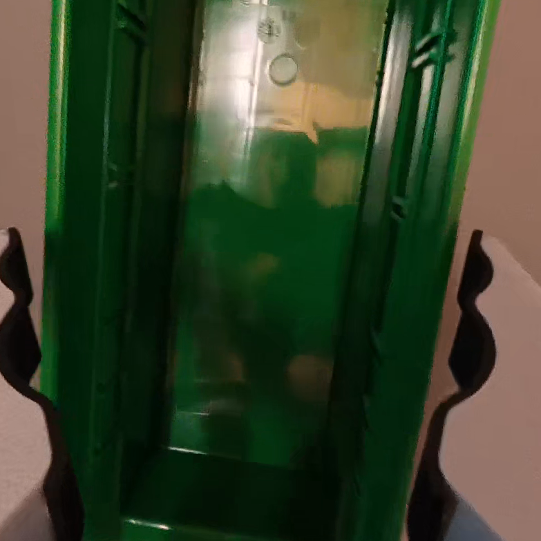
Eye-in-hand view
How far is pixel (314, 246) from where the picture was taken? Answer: 222mm.
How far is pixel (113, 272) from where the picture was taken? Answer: 180mm.
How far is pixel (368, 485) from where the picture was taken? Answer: 177mm.
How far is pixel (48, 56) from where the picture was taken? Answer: 292mm.
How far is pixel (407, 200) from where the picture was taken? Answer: 163mm.
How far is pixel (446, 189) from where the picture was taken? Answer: 140mm.
